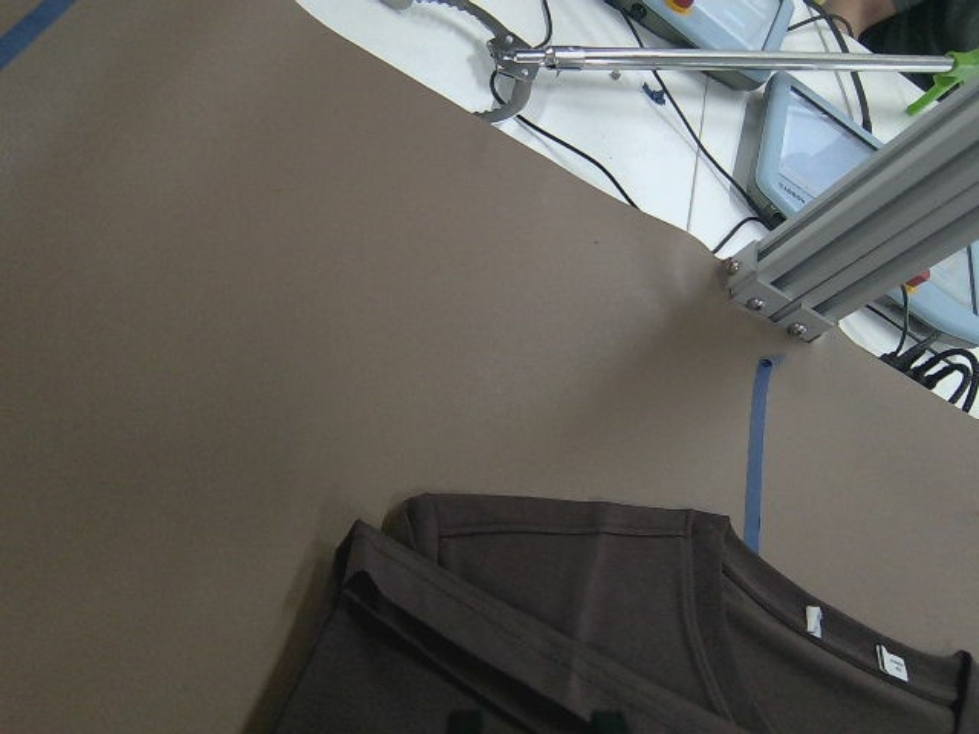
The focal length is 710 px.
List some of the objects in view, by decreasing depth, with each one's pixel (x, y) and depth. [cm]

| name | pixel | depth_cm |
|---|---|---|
| metal rod | [554, 57] | 58.9 |
| blue tape strip | [756, 447] | 38.6 |
| gray aluminum profile | [912, 205] | 34.5 |
| blue tape strip | [34, 23] | 30.2 |

